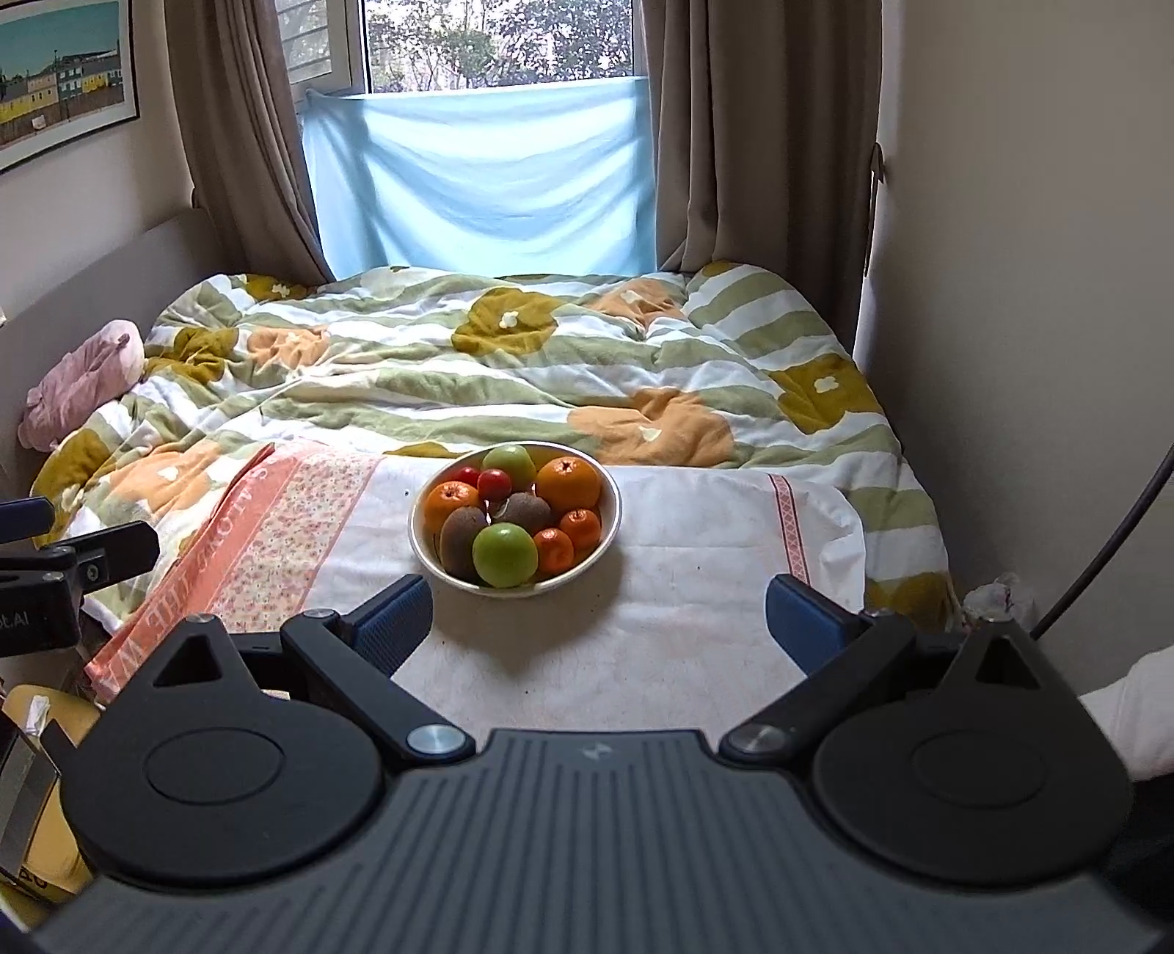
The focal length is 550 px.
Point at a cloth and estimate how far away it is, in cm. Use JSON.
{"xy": [764, 91], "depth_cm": 109.7}
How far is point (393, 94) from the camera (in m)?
1.395
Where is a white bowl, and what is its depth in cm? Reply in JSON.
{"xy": [544, 452], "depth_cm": 58.3}
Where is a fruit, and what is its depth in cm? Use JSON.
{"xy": [503, 548], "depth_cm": 43.4}
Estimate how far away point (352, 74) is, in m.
1.348
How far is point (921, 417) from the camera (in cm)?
111.8
